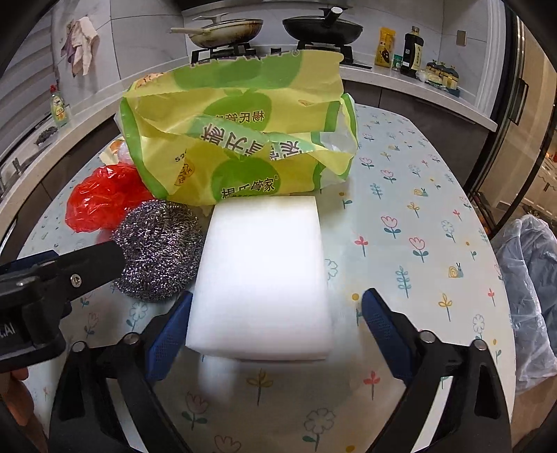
Side to side, the width of the white sponge block is about 69 mm.
